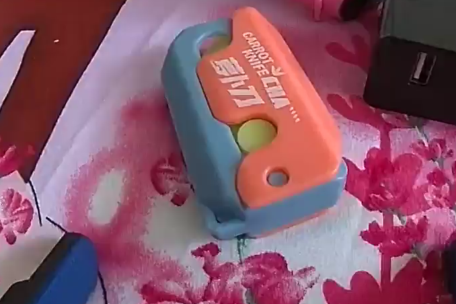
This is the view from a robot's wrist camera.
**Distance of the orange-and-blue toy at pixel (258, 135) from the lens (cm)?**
10.5

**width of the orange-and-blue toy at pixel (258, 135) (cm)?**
4.0

